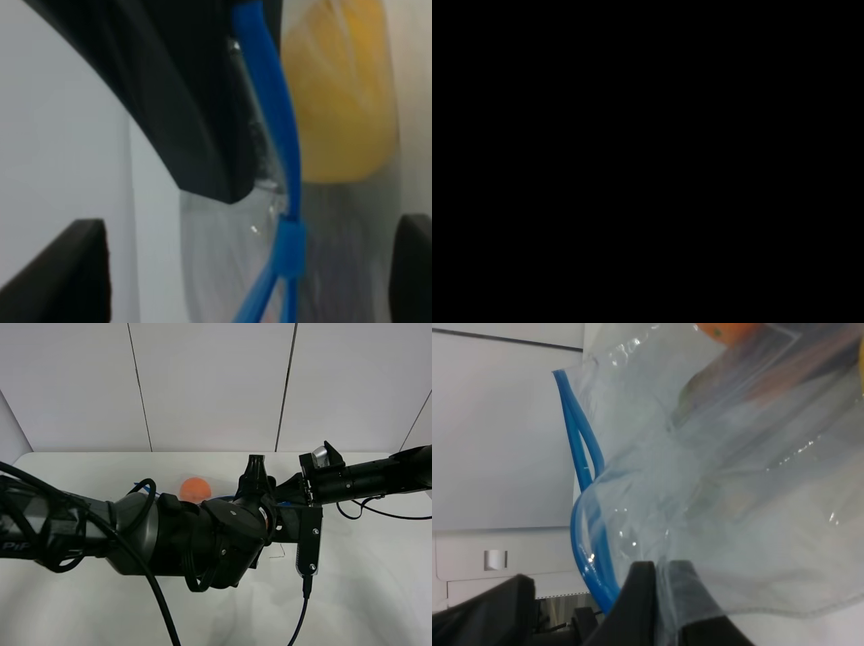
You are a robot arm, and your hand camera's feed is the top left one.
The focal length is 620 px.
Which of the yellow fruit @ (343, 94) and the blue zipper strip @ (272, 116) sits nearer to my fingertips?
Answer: blue zipper strip
